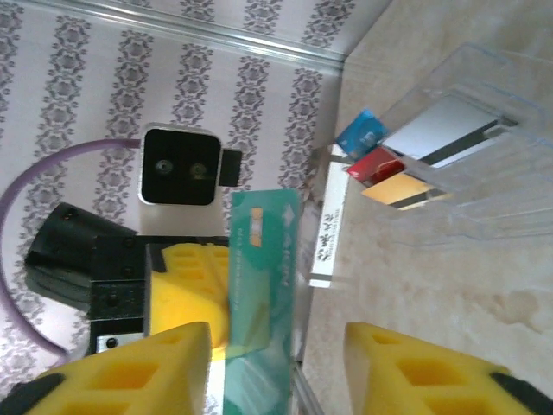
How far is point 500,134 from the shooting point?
8.56 inches

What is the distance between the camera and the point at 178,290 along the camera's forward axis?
0.127 m

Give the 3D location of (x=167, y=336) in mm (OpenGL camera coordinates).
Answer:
(-26, -30, -80)

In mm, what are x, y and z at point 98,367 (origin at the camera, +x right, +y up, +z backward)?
(-35, -31, -66)

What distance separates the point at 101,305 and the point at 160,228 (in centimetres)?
5.0

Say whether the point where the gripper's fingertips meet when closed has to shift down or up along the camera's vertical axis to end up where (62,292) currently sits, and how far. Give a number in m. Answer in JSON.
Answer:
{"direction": "down", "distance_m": 0.025}

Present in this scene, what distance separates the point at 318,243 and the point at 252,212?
0.548m

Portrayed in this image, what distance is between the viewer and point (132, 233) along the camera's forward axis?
0.271 m

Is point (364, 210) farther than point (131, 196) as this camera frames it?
No

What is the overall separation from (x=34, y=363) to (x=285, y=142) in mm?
722

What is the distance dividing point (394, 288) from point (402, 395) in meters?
0.387

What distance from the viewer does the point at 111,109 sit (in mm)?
747

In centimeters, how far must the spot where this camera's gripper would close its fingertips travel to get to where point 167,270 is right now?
6.7

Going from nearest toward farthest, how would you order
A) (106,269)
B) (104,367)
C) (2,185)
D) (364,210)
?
(104,367), (106,269), (364,210), (2,185)

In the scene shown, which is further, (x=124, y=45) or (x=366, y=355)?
(x=124, y=45)

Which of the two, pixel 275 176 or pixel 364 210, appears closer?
pixel 364 210

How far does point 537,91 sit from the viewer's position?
0.842ft

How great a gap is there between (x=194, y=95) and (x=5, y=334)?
64.2 centimetres

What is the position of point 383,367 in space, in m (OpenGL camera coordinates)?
(0.021, -0.030, -0.066)

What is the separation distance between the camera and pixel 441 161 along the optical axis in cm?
27.3

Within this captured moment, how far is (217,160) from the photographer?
0.635 ft

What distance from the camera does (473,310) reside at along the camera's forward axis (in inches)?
11.31

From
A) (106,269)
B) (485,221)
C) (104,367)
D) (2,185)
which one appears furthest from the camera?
(2,185)

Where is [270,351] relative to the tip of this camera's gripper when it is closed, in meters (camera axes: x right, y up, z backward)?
(-0.002, -0.004, -0.001)

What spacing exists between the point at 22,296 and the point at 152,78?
0.544m

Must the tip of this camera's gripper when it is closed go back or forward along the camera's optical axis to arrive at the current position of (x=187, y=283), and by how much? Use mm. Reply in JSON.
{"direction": "forward", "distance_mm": 38}

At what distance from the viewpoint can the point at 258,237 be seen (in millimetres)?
99
